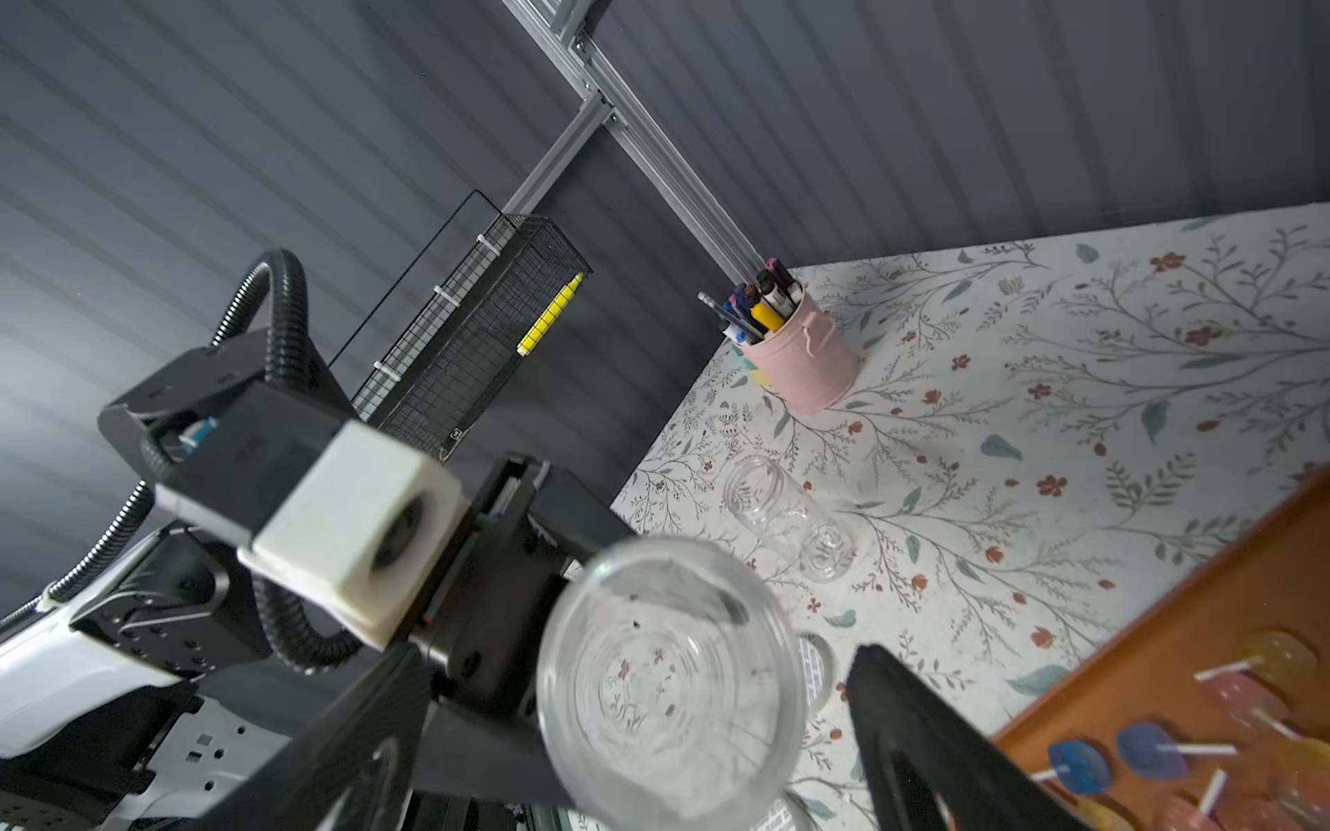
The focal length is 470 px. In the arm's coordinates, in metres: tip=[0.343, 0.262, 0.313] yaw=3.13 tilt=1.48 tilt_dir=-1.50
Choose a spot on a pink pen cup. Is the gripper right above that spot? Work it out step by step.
Pink pen cup: at (805, 359)
Spot straight below the gripper: (647, 673)
Gap right in the picture: about 0.031 m
Gap up in the picture: about 0.387 m
Picture right, in the arm's axes = (cos(yaw), sin(yaw)) = (cos(3.13), sin(3.13)) = (-1.000, 0.012)
Picture up, in the arm's axes = (-sin(yaw), cos(yaw)) = (-0.012, -1.000)
Move = gap right * picture right + gap up * picture up = 0.031 * (-1.000, 0.012) + 0.387 * (-0.012, -1.000) = (-0.036, -0.387) m
Target = tip + move = (0.343, 0.262) + (-0.036, -0.387) = (0.307, -0.125) m
Distance to move = sqrt((-0.036)^2 + (-0.387)^2) = 0.389 m
Lined up (within 0.02 m)? 0.389 >= 0.02, so no
